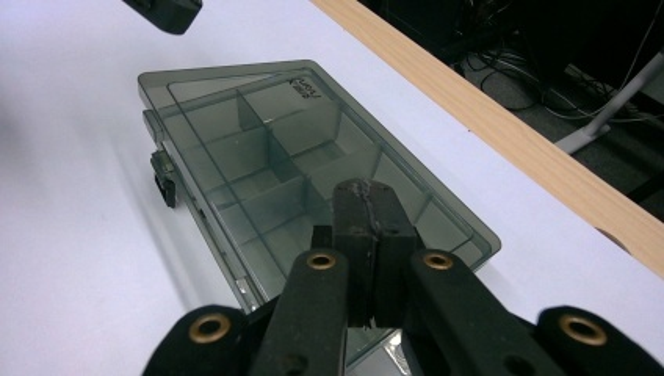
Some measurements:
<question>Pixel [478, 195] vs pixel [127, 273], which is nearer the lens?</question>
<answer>The nearer to the camera, of pixel [478, 195] and pixel [127, 273], is pixel [127, 273].</answer>
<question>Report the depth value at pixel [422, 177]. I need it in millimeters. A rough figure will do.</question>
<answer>In this image, the depth of pixel [422, 177] is roughly 217 mm.</answer>
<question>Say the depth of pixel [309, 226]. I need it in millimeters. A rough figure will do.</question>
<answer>Looking through the camera, pixel [309, 226] is about 232 mm away.</answer>
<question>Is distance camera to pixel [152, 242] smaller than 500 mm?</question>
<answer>yes</answer>
